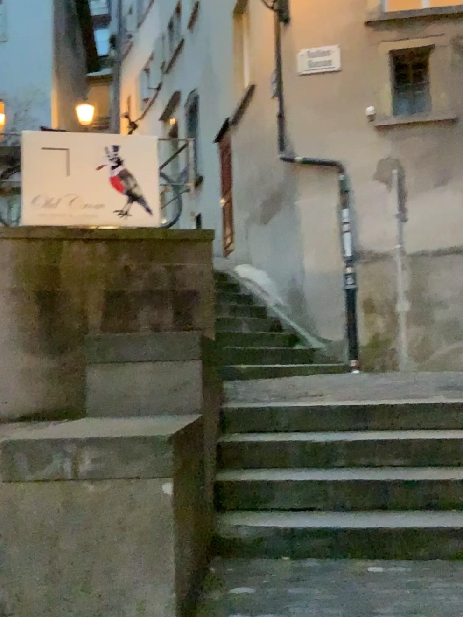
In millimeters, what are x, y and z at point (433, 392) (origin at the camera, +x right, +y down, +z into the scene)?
(1165, 484, 4271)

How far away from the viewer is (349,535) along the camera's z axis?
326 centimetres

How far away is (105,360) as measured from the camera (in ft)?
10.3

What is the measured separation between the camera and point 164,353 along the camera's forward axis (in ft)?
10.2

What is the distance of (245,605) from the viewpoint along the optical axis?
259 centimetres

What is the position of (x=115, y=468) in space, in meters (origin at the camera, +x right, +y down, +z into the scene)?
(-0.32, 0.45, 2.09)

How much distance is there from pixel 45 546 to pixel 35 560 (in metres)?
0.05

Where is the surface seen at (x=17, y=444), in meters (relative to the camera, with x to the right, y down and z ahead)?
(-0.62, 0.39, 2.15)

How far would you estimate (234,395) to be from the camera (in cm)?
460

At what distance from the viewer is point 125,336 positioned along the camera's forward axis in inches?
126

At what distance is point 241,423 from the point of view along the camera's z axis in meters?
4.27

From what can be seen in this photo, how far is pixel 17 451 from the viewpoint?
2.13m

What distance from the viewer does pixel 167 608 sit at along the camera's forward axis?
2056mm

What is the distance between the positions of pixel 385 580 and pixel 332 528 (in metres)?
0.50
